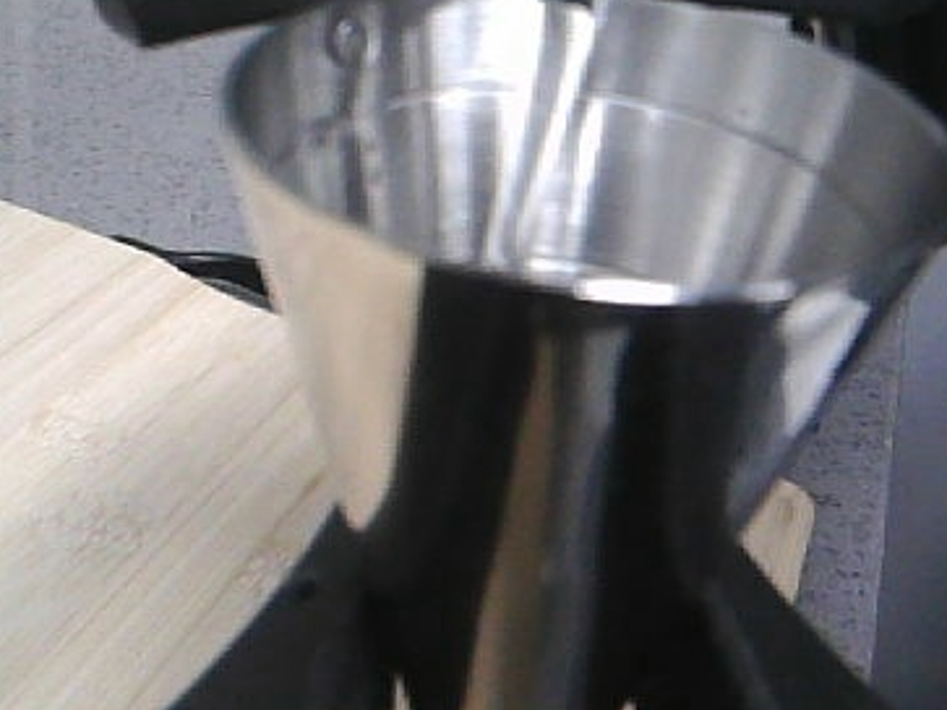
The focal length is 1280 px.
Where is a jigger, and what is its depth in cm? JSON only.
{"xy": [580, 296], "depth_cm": 6.0}
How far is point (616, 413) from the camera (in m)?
0.066
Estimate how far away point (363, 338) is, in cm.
6.8
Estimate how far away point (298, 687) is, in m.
0.081
